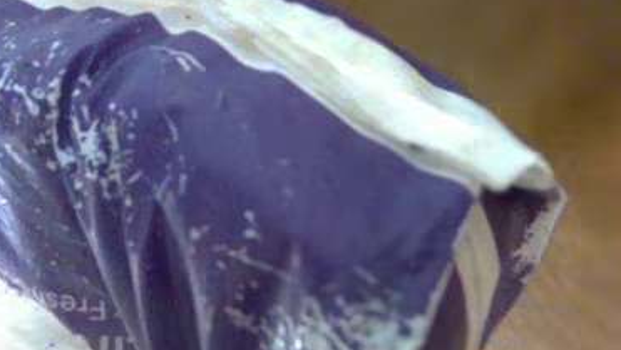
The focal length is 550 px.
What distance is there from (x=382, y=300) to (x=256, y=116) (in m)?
0.03

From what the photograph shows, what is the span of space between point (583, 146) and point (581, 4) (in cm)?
3.4

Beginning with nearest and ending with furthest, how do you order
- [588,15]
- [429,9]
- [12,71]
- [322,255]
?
[322,255], [12,71], [588,15], [429,9]

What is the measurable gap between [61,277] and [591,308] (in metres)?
0.13

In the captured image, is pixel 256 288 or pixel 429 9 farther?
pixel 429 9

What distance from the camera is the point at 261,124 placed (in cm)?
7.4

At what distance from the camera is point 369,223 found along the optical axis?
66 millimetres

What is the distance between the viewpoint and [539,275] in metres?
0.15

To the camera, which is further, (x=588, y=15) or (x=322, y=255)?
(x=588, y=15)

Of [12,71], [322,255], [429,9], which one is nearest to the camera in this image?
[322,255]

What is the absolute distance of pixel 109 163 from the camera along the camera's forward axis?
0.250 feet

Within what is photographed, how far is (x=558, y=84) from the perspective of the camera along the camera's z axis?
0.470ft

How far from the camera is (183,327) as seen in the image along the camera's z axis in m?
0.07

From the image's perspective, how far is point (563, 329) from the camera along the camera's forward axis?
0.15 meters

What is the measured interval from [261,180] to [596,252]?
0.11m

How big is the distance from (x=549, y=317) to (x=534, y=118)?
0.179 feet

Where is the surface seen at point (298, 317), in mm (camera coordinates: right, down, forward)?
(-2, 17, 64)

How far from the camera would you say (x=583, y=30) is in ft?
0.45

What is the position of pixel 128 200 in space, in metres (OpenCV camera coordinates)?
(-0.026, 0.004, 0.074)

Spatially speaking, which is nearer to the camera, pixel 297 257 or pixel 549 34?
pixel 297 257

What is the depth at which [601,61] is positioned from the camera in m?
0.14

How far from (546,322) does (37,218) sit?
13.4 centimetres

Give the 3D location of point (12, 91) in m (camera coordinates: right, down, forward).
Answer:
(-0.048, -0.014, 0.084)
